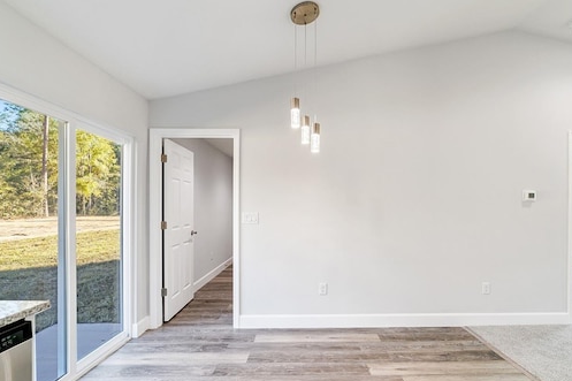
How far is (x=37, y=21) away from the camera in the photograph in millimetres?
1992

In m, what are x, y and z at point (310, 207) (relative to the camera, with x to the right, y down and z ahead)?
(0.28, 0.19, 3.11)

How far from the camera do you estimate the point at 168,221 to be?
334 centimetres

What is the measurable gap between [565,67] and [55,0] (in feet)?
14.7

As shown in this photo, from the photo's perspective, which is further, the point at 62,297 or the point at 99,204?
the point at 99,204

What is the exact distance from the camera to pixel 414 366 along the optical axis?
7.19 feet

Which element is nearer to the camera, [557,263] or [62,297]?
[62,297]

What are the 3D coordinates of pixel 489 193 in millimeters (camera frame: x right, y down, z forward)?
(2223, 41, 2990)

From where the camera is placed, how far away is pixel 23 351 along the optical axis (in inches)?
45.0

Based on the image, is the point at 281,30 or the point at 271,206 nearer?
the point at 281,30

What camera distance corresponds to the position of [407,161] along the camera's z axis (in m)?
3.07

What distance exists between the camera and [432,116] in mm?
3081

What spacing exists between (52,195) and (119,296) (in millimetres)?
1272

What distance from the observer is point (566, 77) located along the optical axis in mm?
2990

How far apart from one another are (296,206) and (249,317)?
127cm

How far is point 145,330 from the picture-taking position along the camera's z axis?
308 centimetres

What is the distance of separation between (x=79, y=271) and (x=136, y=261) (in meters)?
0.61

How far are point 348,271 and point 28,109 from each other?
285 cm

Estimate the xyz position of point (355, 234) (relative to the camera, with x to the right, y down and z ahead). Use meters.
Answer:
(0.76, 0.48, 3.06)

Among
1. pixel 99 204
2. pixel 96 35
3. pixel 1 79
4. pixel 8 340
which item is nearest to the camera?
pixel 8 340

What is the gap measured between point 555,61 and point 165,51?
3.92 metres

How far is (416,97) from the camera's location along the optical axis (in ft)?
10.2

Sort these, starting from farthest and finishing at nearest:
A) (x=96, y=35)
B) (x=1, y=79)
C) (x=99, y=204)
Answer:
(x=99, y=204)
(x=96, y=35)
(x=1, y=79)
